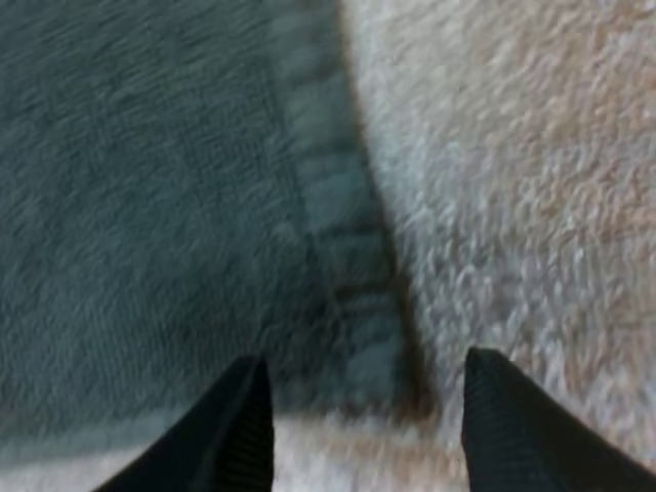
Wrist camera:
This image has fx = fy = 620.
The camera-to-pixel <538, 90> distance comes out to 11.3 centimetres.
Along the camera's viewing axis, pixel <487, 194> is 11.7 centimetres out.
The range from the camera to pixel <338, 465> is 13.0 centimetres.
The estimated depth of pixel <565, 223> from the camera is 11.4 centimetres.
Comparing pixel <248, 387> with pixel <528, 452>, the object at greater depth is pixel <248, 387>.
